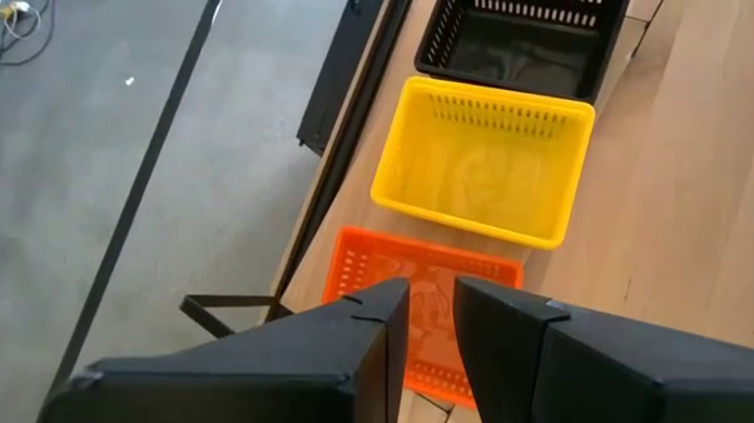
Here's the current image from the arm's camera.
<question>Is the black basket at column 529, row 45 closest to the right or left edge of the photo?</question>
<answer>right</answer>
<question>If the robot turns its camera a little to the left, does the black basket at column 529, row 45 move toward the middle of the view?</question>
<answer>no</answer>
